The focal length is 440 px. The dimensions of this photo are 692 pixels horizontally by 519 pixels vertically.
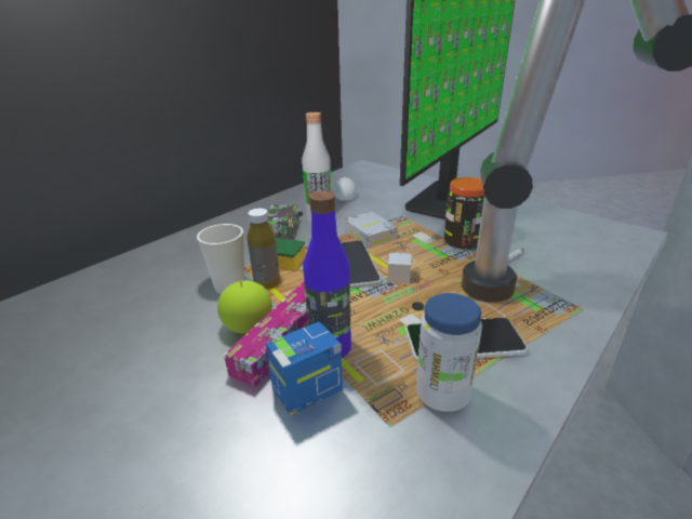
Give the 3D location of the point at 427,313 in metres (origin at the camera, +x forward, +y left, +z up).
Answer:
(0.483, -0.089, -0.058)

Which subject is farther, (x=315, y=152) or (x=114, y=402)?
(x=315, y=152)

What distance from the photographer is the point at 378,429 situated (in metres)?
0.511

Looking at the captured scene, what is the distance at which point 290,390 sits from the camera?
1.681ft

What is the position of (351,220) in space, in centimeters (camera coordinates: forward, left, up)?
(93.6, -1.3, 8.3)

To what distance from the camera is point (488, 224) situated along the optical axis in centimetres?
67.5

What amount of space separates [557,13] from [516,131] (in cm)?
14.0

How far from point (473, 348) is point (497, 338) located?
166 mm

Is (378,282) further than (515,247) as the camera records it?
No

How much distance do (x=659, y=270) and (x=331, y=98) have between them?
3.776ft

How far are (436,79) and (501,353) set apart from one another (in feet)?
1.648

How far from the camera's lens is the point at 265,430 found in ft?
1.686

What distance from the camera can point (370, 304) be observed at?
722 mm

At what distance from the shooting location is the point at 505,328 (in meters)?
0.649

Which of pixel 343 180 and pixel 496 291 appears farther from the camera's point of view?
pixel 343 180

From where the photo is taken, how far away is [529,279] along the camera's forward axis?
775 millimetres

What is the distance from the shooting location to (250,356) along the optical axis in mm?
567

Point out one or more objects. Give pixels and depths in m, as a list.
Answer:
- jar (464,213): 0.830 m
- bottle (263,250): 0.729 m
- box (371,229): 0.894 m
